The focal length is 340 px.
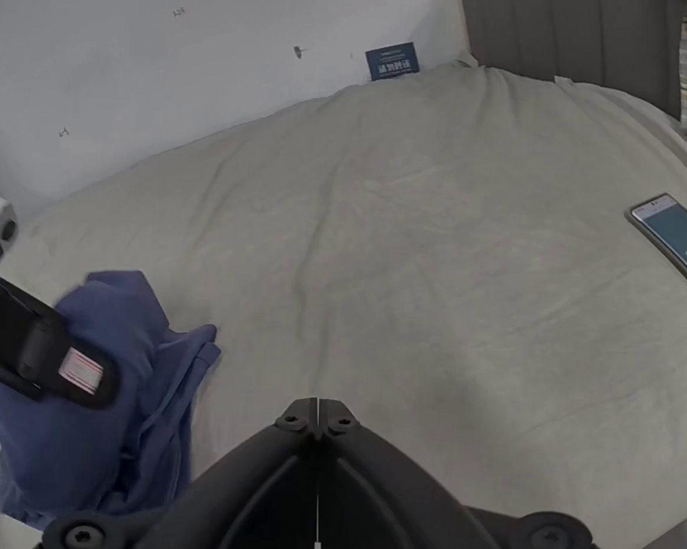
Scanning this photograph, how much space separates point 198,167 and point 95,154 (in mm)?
764

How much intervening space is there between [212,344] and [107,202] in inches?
27.40

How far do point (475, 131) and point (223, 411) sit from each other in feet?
1.58

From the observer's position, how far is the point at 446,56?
1.00 m

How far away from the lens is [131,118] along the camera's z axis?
97.7 cm

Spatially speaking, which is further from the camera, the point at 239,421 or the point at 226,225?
the point at 226,225

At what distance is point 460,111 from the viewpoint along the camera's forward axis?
536 mm

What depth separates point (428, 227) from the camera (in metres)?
0.32

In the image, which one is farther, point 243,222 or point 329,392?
point 243,222

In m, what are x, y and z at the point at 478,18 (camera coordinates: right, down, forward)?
(0.425, -0.759, 0.770)

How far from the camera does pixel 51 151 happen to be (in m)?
0.97

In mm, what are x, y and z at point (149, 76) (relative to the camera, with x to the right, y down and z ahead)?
(-668, -685, 903)

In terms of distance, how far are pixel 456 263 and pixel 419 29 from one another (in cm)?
107.6

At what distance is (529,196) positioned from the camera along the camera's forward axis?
0.31 meters

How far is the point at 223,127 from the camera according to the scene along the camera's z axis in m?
1.06

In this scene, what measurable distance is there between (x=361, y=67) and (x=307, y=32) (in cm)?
21.9

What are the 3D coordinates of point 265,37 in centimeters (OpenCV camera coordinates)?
(-24.5, -77.9, 90.3)

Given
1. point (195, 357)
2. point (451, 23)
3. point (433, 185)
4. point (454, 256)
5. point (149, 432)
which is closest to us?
point (149, 432)

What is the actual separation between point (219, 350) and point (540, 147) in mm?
443

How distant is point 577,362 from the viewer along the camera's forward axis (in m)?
0.18

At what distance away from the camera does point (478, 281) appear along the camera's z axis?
0.26 m

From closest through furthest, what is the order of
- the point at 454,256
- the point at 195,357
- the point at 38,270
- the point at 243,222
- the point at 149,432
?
the point at 149,432 → the point at 195,357 → the point at 454,256 → the point at 243,222 → the point at 38,270

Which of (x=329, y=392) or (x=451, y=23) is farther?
(x=451, y=23)
